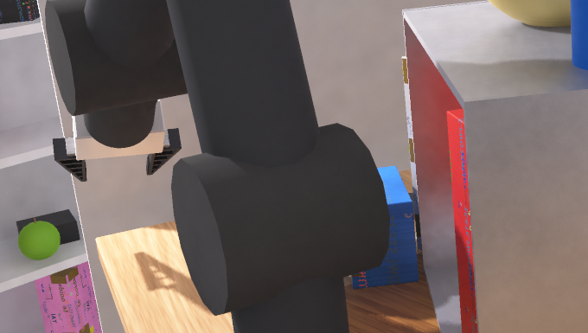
| the spot at pixel (295, 331) to the spot at pixel (451, 282) straight line (m) | 0.322 |
| the spot at pixel (227, 304) to the spot at pixel (200, 243) dist (m) | 0.046 |
| the spot at pixel (200, 243) depth from viewpoint (m) | 0.572 |
| foreground pick, the spot at pixel (470, 117) vs the spot at pixel (451, 282) | spot at pixel (470, 117) |
